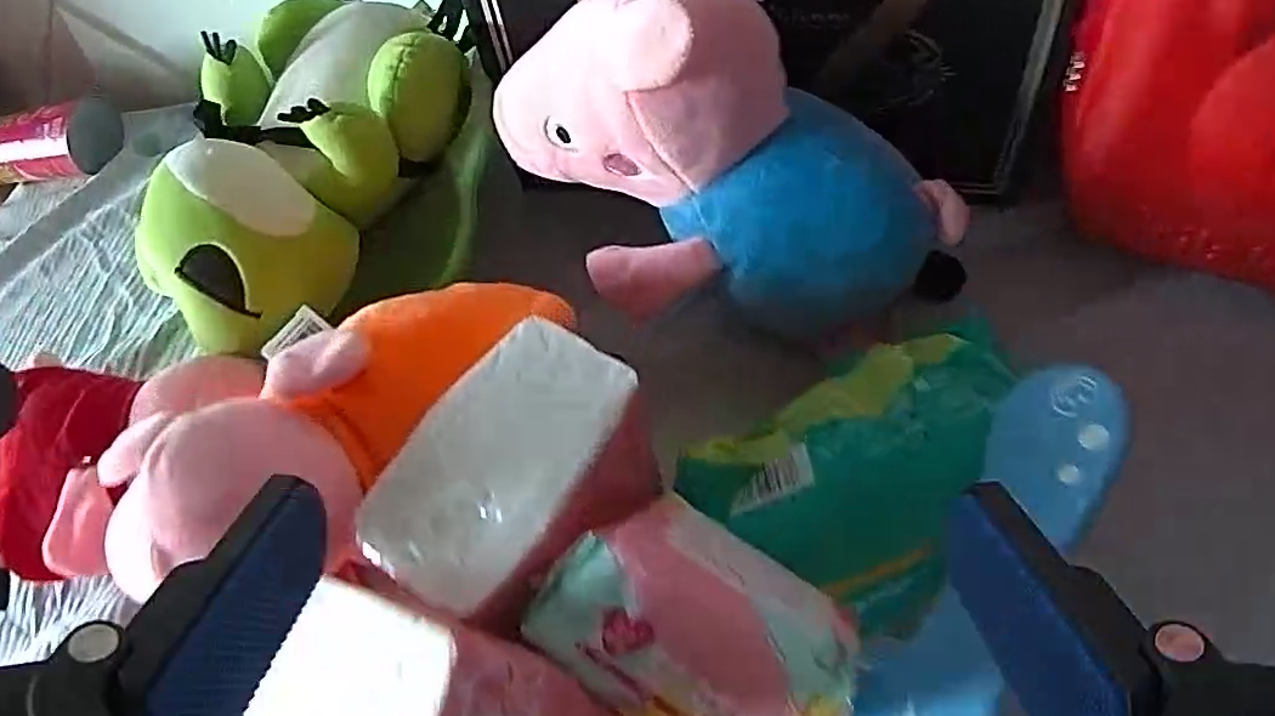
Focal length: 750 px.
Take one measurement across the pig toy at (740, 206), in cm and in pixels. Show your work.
Real size ≈ 17.0 cm
Endpoints: (556, 23), (857, 322)
Apparent size = sqrt((857 - 556)^2 + (322 - 23)^2) = 424 px
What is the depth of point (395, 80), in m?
0.323
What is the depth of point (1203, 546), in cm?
24.5
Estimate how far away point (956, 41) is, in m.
0.296
